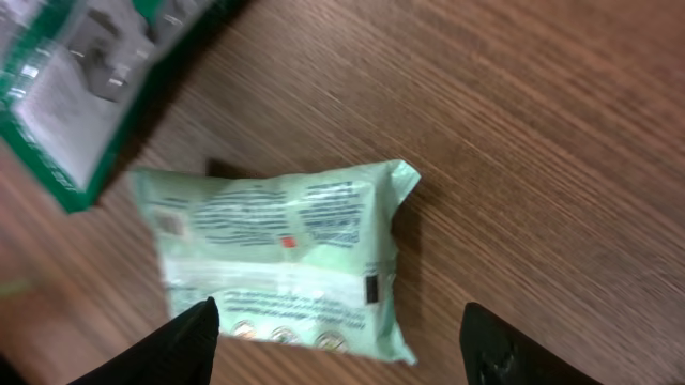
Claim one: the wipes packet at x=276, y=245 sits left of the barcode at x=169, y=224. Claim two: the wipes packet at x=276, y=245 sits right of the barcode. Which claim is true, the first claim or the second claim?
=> The second claim.
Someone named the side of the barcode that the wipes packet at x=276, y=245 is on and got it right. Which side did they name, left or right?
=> Right.
